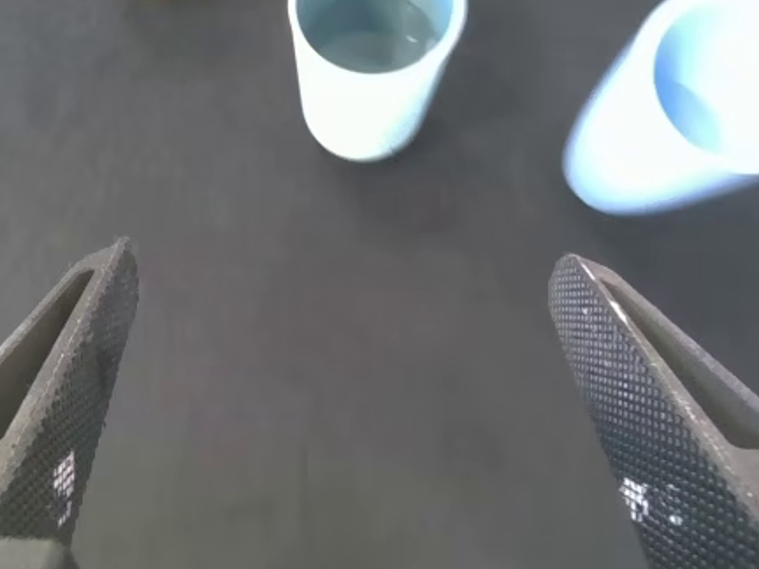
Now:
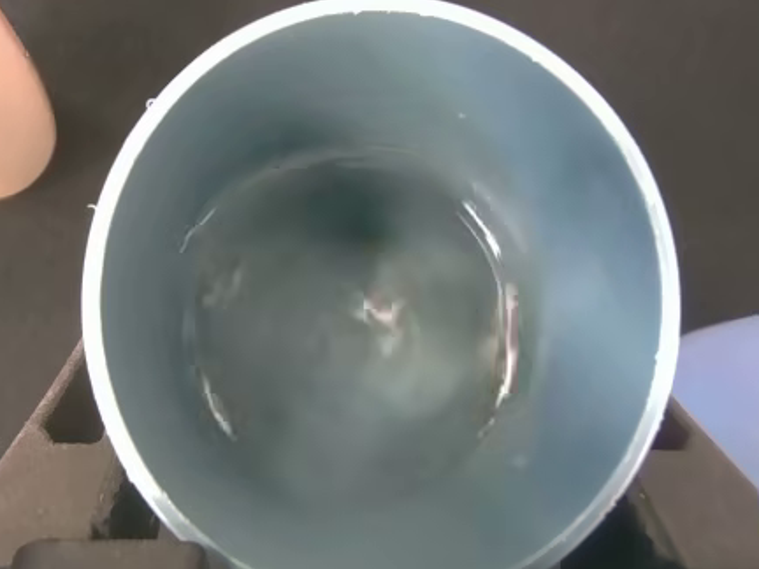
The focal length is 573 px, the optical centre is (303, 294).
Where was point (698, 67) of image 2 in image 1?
out of view
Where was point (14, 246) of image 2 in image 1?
[168, 28]
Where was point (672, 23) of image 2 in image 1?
out of view
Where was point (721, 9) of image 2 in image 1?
out of view
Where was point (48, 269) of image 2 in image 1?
[189, 43]
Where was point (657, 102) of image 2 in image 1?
out of view
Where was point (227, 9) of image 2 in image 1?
out of view
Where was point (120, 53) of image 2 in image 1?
out of view
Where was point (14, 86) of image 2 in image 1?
out of view
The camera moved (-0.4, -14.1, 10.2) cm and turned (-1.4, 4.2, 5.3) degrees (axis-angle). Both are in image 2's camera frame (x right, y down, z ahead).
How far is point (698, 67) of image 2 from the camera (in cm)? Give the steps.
In image 1: out of view, so can't triangulate
Estimated depth ≈ 24.8 cm
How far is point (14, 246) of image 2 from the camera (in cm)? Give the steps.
In image 1: (168, 28)
Lens distortion: small
Corrected for the turn = (168, 28) rotated by (1.4, -4.2, -5.3) degrees = (95, 21)
Parallax in y = 21 - 246 = -225 px
Pixels from centre = 21 - 294 = -273 px
Depth = (focal length × move down - pixels from centre × move ahead) / parallax = (573 × (-14.1) - (-273) × 10.2) / (-225) = (-8079.3 - (-2784.6)) / (-225) = -5294.7 / (-225) = 23.5 cm
